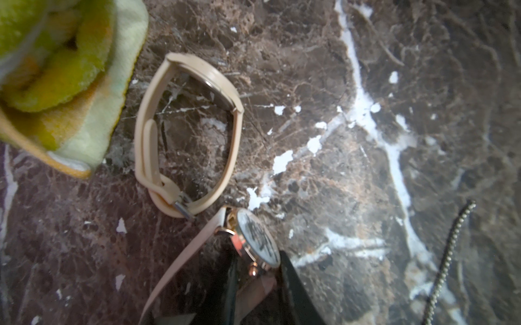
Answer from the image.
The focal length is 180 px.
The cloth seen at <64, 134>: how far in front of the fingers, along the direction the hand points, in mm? 37
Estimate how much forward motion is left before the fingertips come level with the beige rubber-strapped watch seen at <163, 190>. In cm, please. 0.6
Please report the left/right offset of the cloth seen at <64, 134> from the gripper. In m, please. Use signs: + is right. -0.110
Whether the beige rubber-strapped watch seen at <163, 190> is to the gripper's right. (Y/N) N
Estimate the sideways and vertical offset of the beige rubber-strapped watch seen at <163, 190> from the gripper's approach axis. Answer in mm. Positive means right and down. [-42, -38]
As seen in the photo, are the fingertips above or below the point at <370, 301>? above
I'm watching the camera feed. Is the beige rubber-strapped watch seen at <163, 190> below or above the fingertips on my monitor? above
